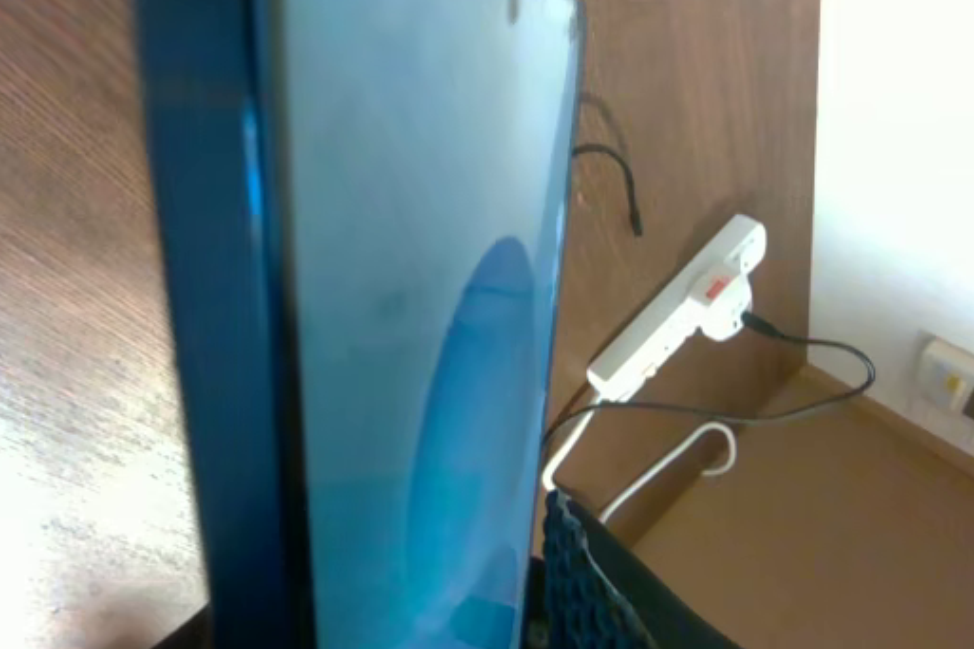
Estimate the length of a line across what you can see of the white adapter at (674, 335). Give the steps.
Physical size ≈ 20.1 cm
Endpoints: (613, 399), (765, 242)
Apparent size = sqrt((765 - 613)^2 + (399 - 242)^2) = 219 px
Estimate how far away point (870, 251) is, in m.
0.630
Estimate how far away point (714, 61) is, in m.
0.427
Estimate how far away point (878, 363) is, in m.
0.771
